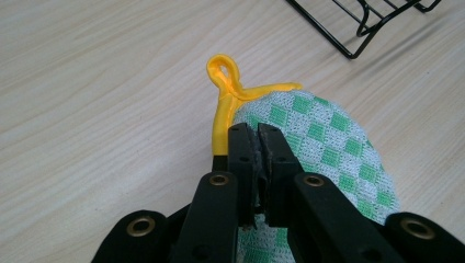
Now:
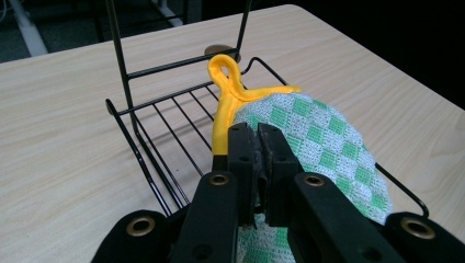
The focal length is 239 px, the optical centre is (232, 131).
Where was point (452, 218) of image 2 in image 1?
out of view
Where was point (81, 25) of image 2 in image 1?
out of view
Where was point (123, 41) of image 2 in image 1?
out of view
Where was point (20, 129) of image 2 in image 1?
out of view
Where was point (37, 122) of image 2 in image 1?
out of view
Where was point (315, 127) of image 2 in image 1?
moved
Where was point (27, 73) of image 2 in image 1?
out of view
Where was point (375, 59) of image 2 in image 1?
out of view
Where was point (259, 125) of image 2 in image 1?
moved
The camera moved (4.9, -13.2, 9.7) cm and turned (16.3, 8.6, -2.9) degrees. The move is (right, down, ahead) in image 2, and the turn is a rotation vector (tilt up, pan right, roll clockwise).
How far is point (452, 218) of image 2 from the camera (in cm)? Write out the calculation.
In image 1: out of view, so can't triangulate
Depth by eye ≈ 22.3 cm
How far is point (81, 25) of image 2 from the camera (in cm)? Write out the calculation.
In image 1: out of view, so can't triangulate
Depth by eye ≈ 128.6 cm
